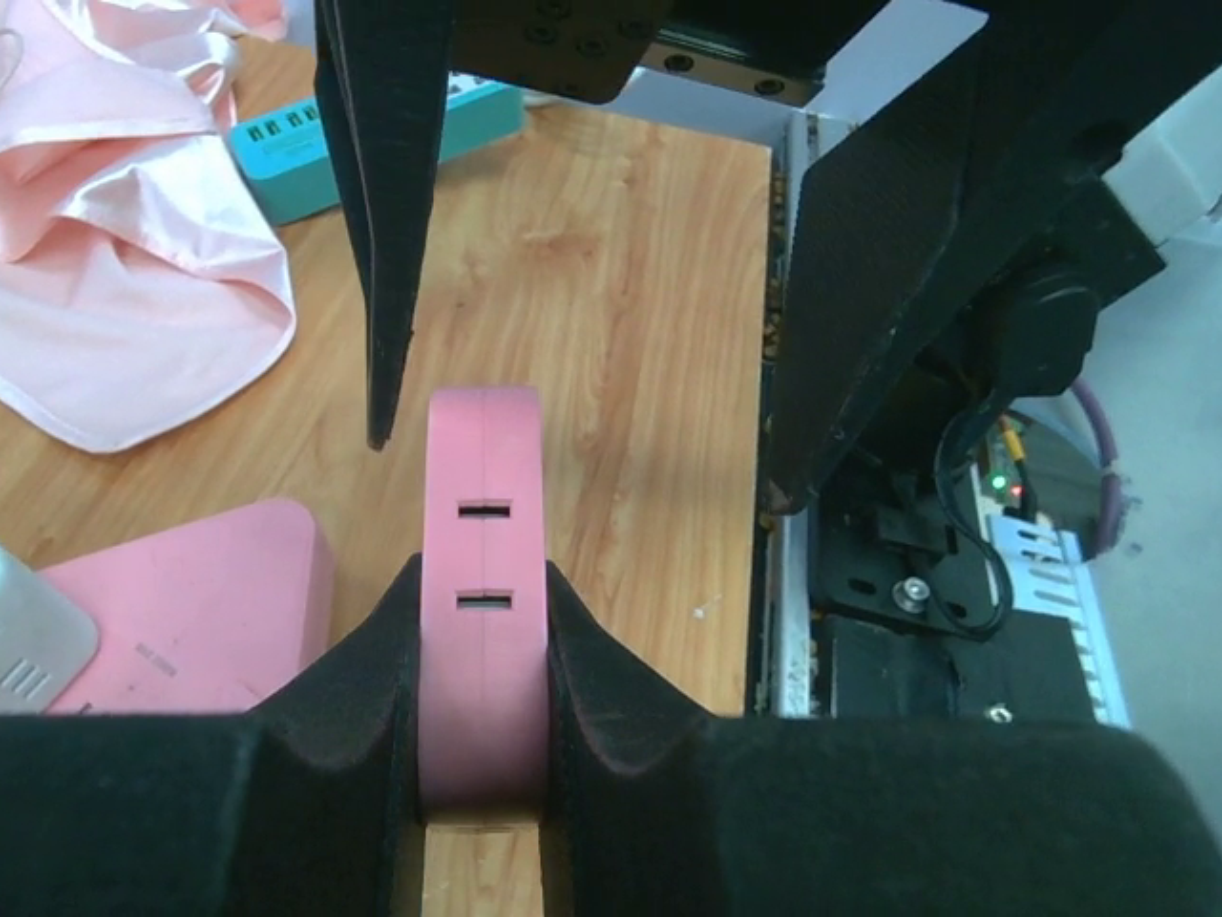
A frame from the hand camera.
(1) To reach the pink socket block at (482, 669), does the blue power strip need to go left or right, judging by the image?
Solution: right
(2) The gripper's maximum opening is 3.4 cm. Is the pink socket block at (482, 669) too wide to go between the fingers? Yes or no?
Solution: no
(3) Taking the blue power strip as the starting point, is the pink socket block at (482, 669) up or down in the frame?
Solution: down
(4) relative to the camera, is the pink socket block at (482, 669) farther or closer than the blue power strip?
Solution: closer
